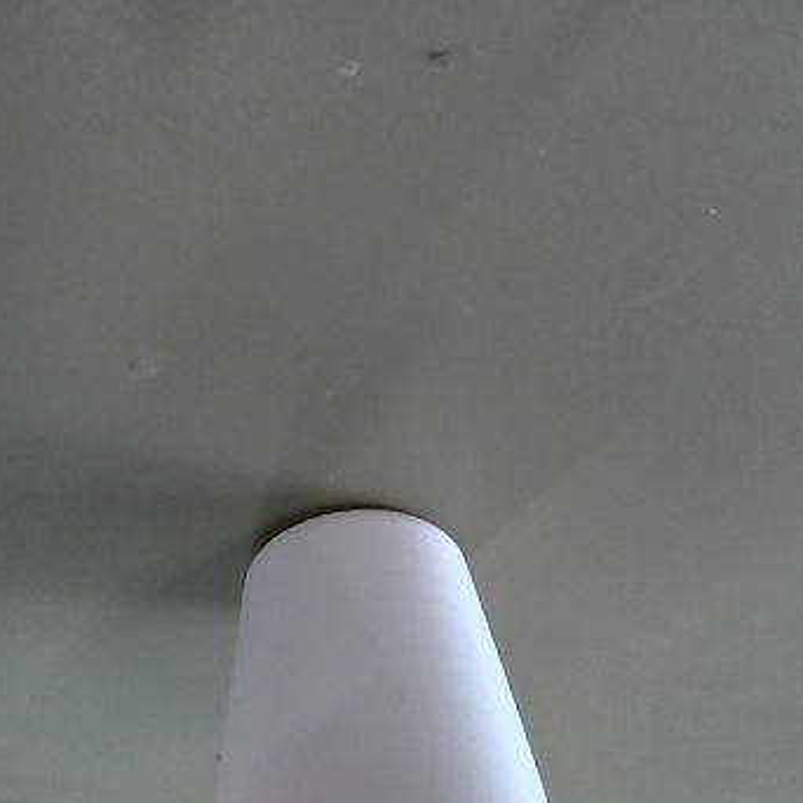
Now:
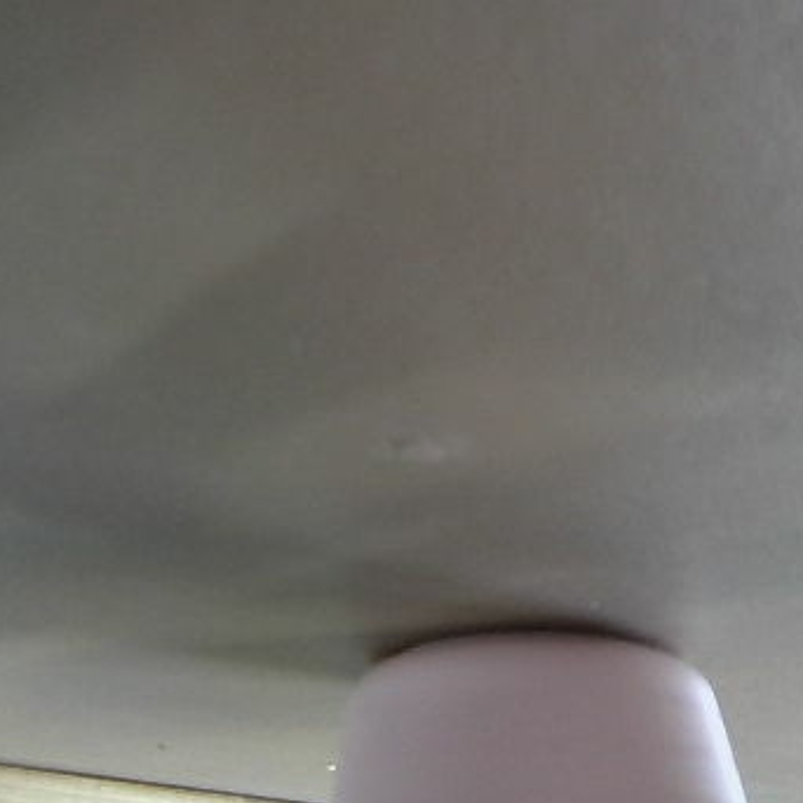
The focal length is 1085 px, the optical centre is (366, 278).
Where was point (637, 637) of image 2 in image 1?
[392, 506]
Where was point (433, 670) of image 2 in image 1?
[269, 549]
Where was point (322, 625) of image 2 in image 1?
[206, 542]
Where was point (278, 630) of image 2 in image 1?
[187, 555]
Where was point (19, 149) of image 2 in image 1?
out of view
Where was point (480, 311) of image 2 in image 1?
[99, 277]
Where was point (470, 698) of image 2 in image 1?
[284, 553]
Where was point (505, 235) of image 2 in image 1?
[80, 240]
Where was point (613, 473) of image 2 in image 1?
[232, 358]
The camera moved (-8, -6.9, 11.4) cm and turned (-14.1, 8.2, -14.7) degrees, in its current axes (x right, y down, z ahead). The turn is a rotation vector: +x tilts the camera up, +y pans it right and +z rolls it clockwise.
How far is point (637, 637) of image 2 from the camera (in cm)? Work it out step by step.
Match in image 1: (392, 506)
Lens distortion: small
Without the rotation = (392, 506) rotated by (14.1, -8.2, 14.7) degrees = (214, 218)
Shift in x = 214 - 637 = -423 px
Pixels from centre = 214 - 366 = -152 px
Depth = (focal length * move right - pixels from centre * move ahead) / shift = (1085 * (-8) - (-152) * 11.4) / (-423) = (-8680 - (-1732.8)) / (-423) = -6947.2 / (-423) = 16.4 cm
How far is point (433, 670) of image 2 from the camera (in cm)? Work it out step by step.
Match in image 1: (269, 549)
Lens distortion: small
Without the rotation = (269, 549) rotated by (14.1, -8.2, 14.7) degrees = (83, 229)
Shift in y = 229 - 670 = -441 px
Pixels from centre = 229 - 278 = -49 px
Depth = (focal length * move down - pixels from centre * move ahead) / shift = (1085 * (-6.9) - (-49) * 11.4) / (-441) = (-7486.5 - (-558.6)) / (-441) = -6927.9 / (-441) = 15.7 cm
